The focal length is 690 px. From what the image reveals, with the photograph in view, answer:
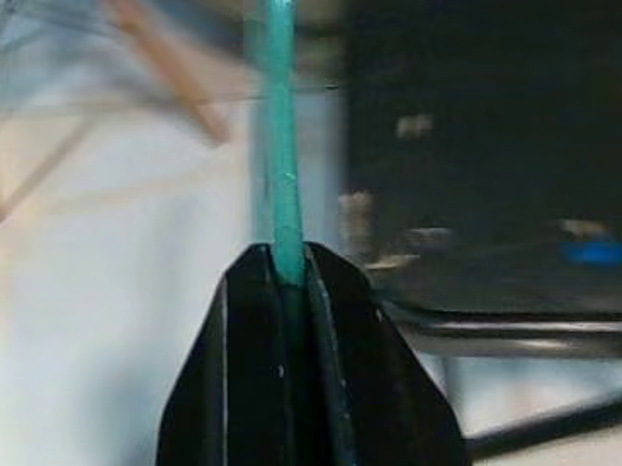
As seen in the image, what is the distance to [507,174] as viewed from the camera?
0.443 meters

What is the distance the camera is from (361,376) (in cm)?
7.4

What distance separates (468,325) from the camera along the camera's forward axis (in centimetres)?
40.8

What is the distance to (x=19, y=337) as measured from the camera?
0.841 metres

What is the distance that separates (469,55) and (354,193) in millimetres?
134

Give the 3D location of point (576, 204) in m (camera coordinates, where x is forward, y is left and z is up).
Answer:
(0.430, -0.156, 0.018)

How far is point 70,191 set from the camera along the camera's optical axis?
93.5 centimetres

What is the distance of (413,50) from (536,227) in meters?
0.156

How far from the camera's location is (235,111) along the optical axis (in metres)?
0.974

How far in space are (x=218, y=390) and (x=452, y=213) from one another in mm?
374

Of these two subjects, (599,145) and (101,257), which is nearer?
(599,145)

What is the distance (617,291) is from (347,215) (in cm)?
15.6

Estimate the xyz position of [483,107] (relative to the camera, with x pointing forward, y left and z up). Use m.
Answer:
(0.467, -0.113, 0.083)

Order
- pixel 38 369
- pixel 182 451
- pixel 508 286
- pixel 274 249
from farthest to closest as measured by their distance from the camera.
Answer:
1. pixel 38 369
2. pixel 508 286
3. pixel 274 249
4. pixel 182 451

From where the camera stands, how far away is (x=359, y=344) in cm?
7.8

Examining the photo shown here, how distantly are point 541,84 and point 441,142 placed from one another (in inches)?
3.21

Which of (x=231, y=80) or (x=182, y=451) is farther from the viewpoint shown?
(x=231, y=80)

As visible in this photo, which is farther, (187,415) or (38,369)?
(38,369)

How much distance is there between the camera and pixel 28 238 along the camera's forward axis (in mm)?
907

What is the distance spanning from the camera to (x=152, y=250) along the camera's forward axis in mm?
876

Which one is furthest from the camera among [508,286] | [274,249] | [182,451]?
[508,286]

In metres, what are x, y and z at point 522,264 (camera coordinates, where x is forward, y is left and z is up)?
(0.415, -0.120, -0.017)

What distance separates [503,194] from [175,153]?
0.600m
